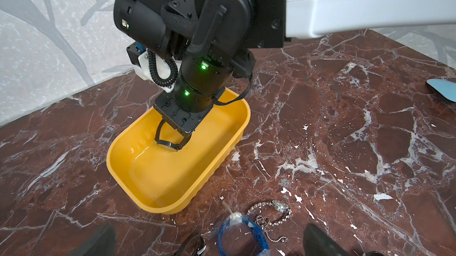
Prompt: gripper has to go right for the blue watch located at [244, 249]? (Y/N)
Response: Y

Prompt: I need to center on the yellow storage box located at [164, 182]. Shift left or right?
Response: left

